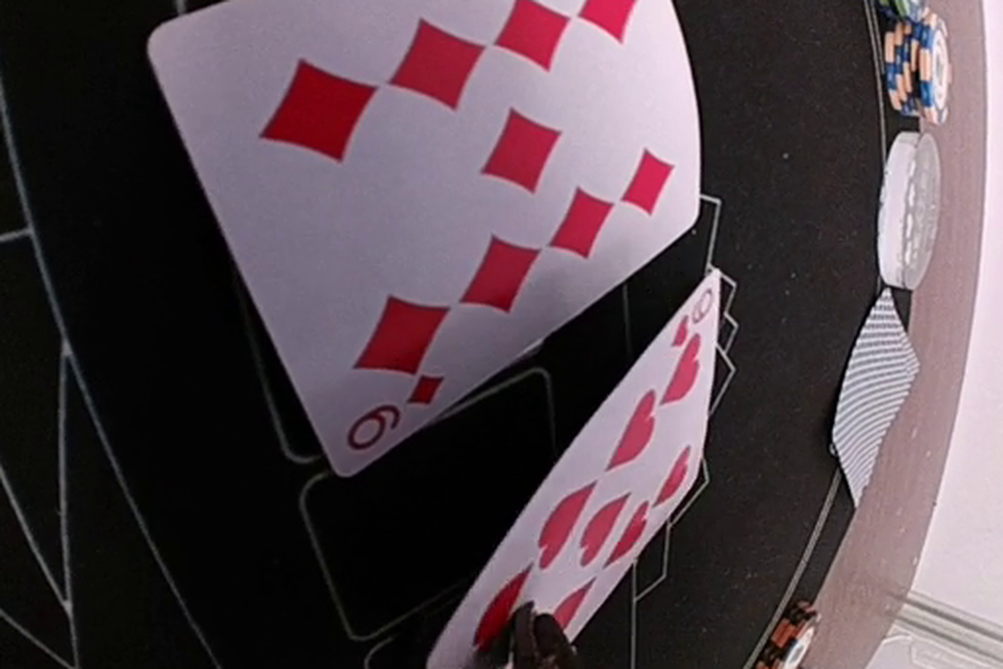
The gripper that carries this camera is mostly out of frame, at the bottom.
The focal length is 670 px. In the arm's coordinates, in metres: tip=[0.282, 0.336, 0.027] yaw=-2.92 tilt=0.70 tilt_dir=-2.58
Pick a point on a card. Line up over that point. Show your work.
Card: at (442, 135)
Spot straight below the gripper: (481, 641)
Error right in the picture: about 0.001 m
Error up in the picture: about 0.074 m
Picture right, in the arm's axes = (cos(yaw), sin(yaw)) = (cos(-2.92), sin(-2.92)) = (-0.976, -0.220)
Picture up, in the arm's axes = (-sin(yaw), cos(yaw)) = (0.220, -0.976)
Move = error right * picture right + error up * picture up = 0.001 * (-0.976, -0.220) + 0.074 * (0.220, -0.976) = (0.015, -0.072) m
New position = tip + move = (0.282, 0.336) + (0.015, -0.072) = (0.297, 0.264) m
Distance to move = sqrt(0.015^2 + (-0.072)^2) = 0.074 m
Lined up already (within 0.02 m)? 0.074 >= 0.02, so no
